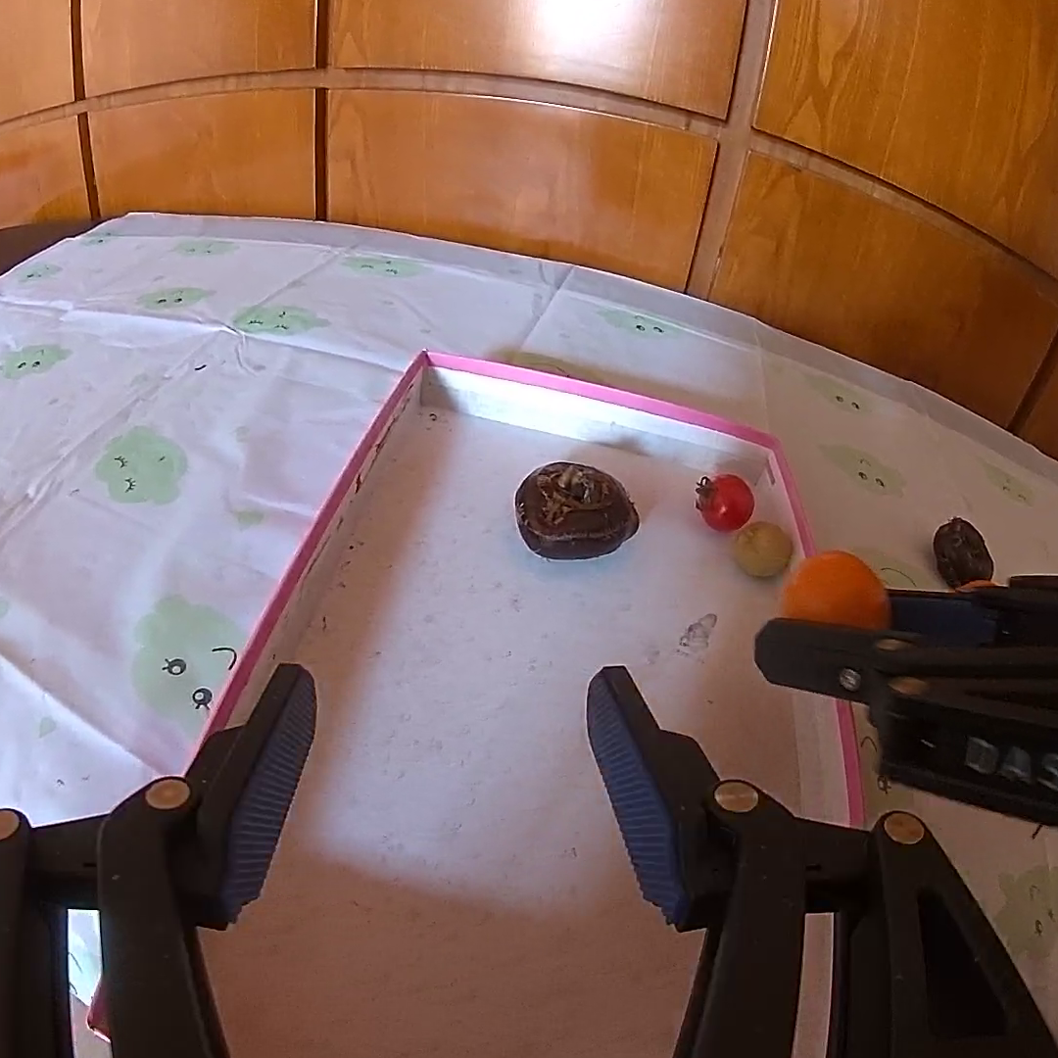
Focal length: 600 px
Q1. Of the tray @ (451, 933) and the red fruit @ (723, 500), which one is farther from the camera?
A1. the red fruit

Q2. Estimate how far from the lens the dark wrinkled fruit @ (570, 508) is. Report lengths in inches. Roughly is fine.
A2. 9in

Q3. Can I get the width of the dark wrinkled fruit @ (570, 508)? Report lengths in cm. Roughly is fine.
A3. 5cm

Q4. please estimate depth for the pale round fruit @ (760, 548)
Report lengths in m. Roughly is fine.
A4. 0.23m

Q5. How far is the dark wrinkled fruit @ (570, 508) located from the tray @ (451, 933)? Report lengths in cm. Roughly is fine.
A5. 15cm

